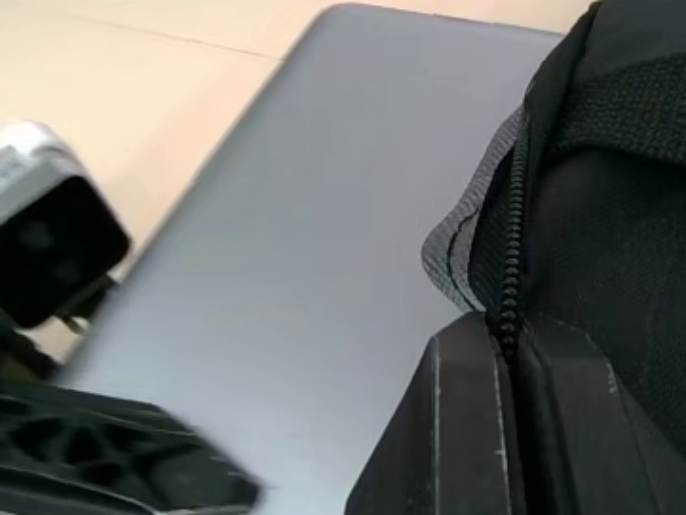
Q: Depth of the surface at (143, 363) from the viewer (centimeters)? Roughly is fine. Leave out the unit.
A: 19
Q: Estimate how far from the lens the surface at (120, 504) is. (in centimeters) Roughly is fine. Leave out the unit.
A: 15
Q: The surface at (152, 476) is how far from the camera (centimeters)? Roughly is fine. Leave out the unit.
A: 16
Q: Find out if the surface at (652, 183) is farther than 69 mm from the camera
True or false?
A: true
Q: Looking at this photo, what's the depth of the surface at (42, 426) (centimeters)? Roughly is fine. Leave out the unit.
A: 17
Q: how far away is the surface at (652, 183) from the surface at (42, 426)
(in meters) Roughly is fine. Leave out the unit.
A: 0.13
